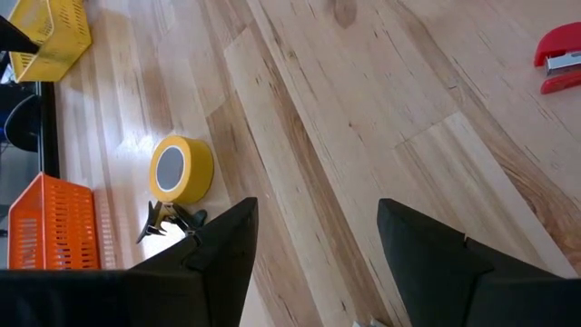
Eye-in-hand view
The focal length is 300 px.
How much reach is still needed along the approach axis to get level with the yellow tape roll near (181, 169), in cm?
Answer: 14.0 cm.
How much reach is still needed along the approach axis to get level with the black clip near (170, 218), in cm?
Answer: 13.4 cm.
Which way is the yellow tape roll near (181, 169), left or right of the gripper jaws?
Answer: Left.
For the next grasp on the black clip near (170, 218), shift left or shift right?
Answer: Left.
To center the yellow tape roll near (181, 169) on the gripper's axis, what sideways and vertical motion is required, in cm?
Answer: Left by 10.7 cm, then down by 3.3 cm.
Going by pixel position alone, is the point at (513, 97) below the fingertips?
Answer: No.
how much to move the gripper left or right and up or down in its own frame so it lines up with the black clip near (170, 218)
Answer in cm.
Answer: Left by 12.0 cm, then down by 7.8 cm.
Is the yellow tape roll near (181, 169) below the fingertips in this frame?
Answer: No.
